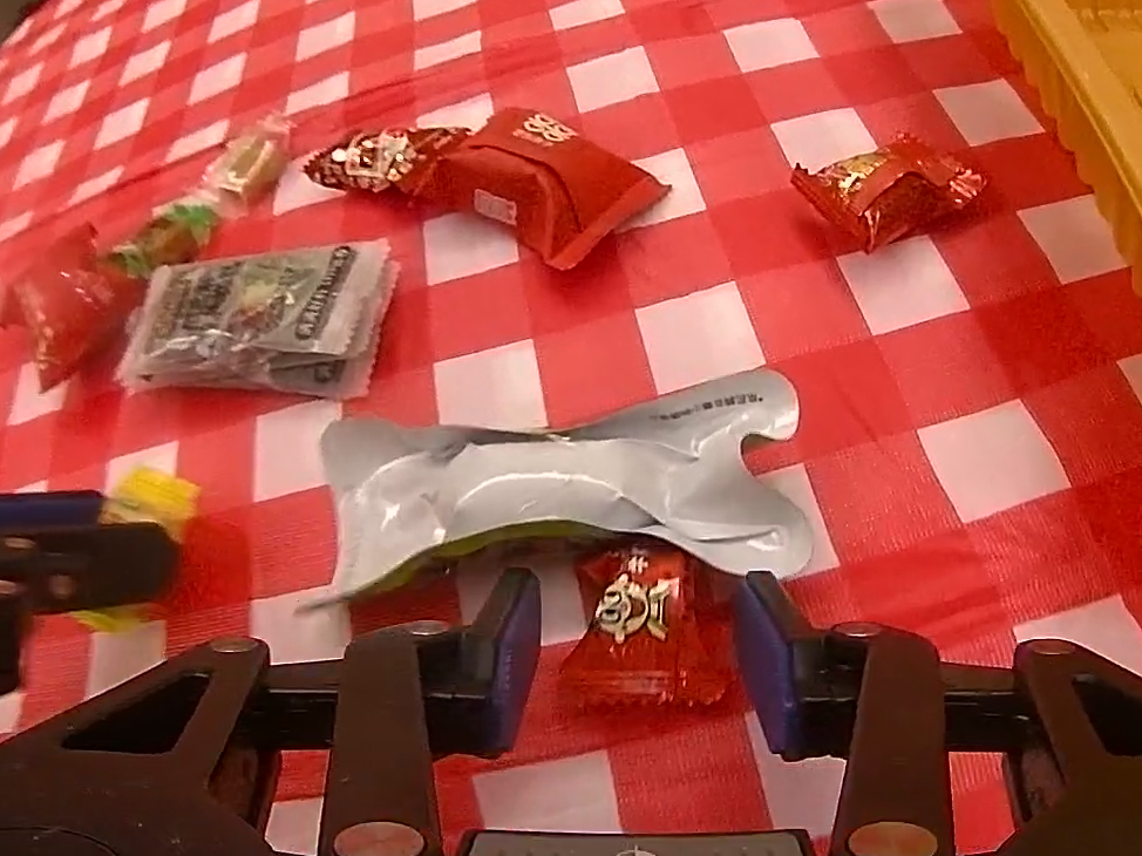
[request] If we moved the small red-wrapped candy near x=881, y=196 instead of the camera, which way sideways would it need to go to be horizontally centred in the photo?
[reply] left
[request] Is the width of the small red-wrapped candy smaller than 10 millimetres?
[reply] no
